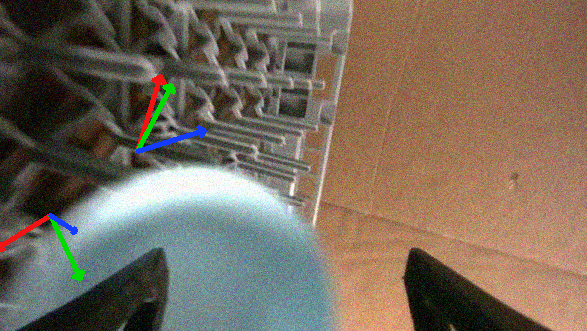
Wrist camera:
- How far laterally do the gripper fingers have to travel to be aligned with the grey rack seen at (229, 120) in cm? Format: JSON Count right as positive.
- {"right_cm": -6.7}
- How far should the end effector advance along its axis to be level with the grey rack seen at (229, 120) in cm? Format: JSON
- {"value_cm": 23.7}
